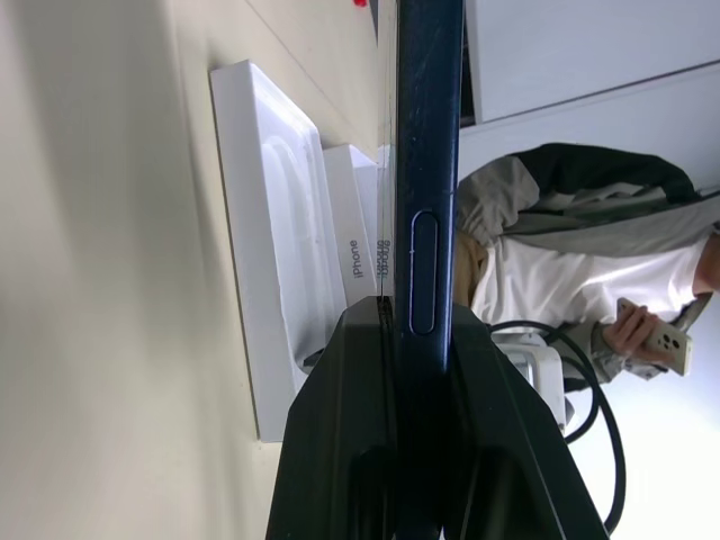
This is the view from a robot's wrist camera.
The camera sees the point at (389, 357) at a depth of 7.0 cm.
Looking through the camera, the point at (605, 197) is about 86.2 cm away.
The scene depth at the point at (26, 401) is 10.1 cm.
The distance of the point at (100, 43) from the point at (26, 401) is about 11.6 cm.
The camera is separated from the point at (29, 524) by 9.7 cm.
